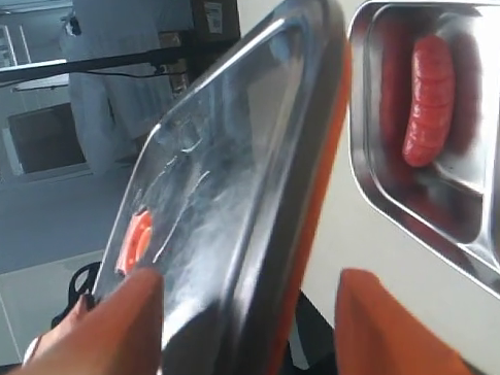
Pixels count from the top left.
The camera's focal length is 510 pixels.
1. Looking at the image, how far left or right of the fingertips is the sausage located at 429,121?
My estimate is 129 millimeters to the right.
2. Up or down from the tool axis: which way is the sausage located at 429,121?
Move down.
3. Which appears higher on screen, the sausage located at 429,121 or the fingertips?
The sausage located at 429,121 is higher in the picture.
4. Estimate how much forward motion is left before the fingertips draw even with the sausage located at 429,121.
Approx. 255 millimeters.
